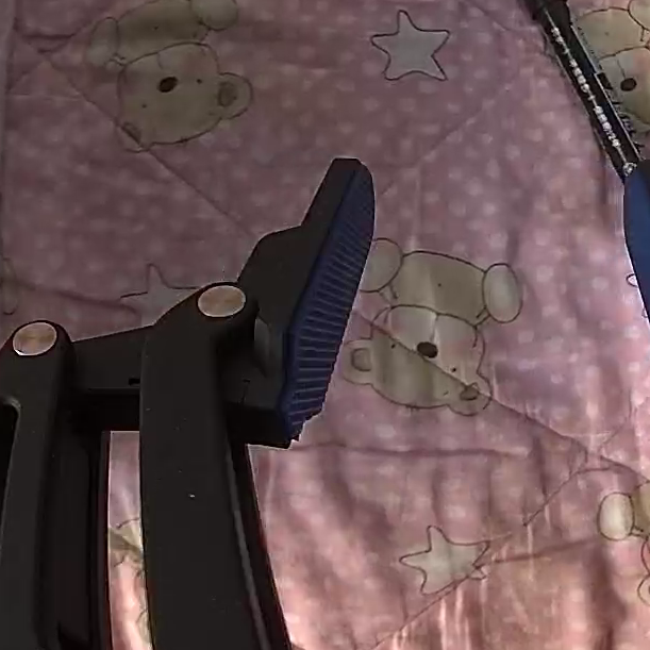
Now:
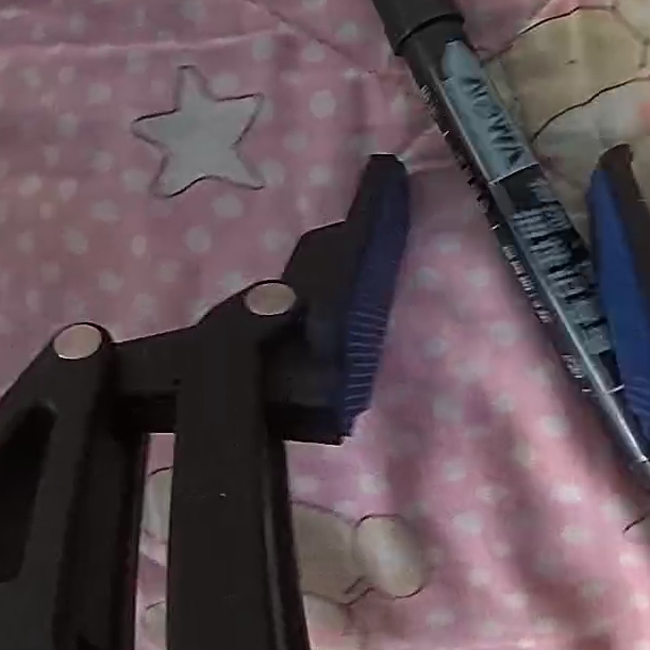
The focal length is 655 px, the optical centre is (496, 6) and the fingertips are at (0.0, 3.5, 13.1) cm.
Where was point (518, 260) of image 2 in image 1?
[593, 132]
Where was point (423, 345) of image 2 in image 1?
[531, 168]
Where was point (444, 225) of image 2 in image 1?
[546, 106]
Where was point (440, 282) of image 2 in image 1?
[542, 136]
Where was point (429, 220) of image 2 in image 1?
[538, 103]
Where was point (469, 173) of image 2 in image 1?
[570, 84]
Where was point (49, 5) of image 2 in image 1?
out of view
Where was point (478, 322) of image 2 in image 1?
[562, 157]
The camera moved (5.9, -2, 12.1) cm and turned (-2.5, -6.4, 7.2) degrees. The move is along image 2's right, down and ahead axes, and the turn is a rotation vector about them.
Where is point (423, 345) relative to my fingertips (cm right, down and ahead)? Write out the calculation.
In image 1: (531, 168)
Lens distortion: too large to triangulate
Depth by eye ≈ 11.1 cm
Right of the camera ≈ -1.4 cm
Down from the camera ≈ 6.4 cm
From the fingertips = (right, down, depth) - fingertips = (-1.4, 6.4, 11.1) - (0.0, 3.5, 13.1) = (-1.4, 2.9, -2.0) cm
Between the fingers? no
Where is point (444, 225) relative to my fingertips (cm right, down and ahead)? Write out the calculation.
In image 1: (546, 106)
Lens distortion: small
Corrected for the turn = (546, 106) rotated by (2.5, 6.4, -7.2) degrees = (630, 67)
Disparity in x = 630 - 444 = 186 px
Pixels from centre = 630 - 496 = 134 px
Depth = (focal length · move right - pixels from centre · move ahead) / disparity = (655 · 5.9 - 134 · 12.1) / 186 = (3864.5 - 1621.4) / 186 = 2243.1 / 186 = 12.1 cm
Right of the camera ≈ -1.0 cm
Down from the camera ≈ 4.2 cm
From the fingertips = (right, down, depth) - fingertips = (-1.0, 4.2, 12.1) - (0.0, 3.5, 13.1) = (-1.0, 0.7, -1.0) cm
Between the fingers? yes
